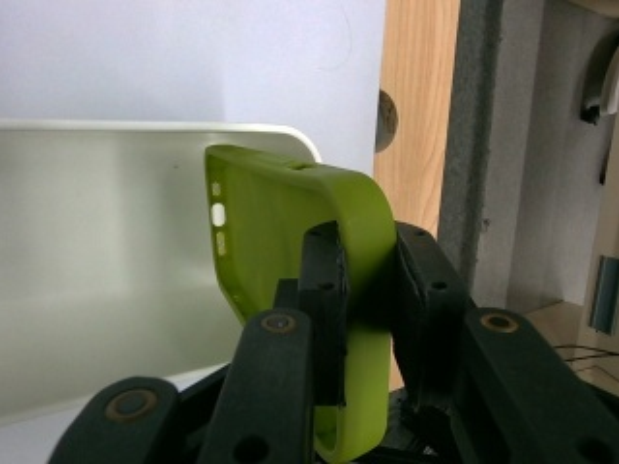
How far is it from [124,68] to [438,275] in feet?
0.663

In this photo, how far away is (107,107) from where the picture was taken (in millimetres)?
215

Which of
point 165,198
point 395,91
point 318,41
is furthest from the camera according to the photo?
point 395,91

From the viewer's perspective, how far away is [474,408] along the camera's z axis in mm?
66

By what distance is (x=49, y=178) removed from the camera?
0.208 metres

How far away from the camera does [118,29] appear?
21.1 cm

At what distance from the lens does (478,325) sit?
0.068 meters

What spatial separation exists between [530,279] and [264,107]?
165.4cm

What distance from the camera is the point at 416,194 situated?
0.363 metres

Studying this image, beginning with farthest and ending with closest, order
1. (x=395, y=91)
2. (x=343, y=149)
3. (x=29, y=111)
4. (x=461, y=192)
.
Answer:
(x=461, y=192) → (x=395, y=91) → (x=343, y=149) → (x=29, y=111)

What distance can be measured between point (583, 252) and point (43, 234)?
6.776 feet

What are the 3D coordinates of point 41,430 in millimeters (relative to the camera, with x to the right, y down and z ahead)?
(-143, 106, 230)

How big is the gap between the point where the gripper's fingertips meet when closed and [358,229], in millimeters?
24

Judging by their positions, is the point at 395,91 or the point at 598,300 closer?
the point at 395,91

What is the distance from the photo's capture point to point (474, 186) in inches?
53.24

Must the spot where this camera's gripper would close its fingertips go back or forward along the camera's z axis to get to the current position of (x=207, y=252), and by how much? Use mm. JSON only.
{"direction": "forward", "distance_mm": 142}

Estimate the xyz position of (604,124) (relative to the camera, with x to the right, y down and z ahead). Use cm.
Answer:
(121.9, -44.4, 167.1)

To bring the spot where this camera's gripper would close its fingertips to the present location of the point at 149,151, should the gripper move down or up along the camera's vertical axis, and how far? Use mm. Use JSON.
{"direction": "up", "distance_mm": 49}

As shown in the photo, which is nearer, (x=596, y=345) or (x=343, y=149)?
(x=343, y=149)

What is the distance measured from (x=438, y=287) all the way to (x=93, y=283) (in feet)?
0.672

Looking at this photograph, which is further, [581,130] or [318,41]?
[581,130]

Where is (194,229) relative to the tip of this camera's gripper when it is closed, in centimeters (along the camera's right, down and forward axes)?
(-8.1, -0.8, 13.6)

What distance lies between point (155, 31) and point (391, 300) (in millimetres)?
199

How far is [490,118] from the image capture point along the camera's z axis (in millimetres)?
1327

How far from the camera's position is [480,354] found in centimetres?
6.2

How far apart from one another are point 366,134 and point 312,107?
0.048 meters

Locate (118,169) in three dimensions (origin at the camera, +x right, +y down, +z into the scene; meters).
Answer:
(-0.099, -0.033, 0.222)
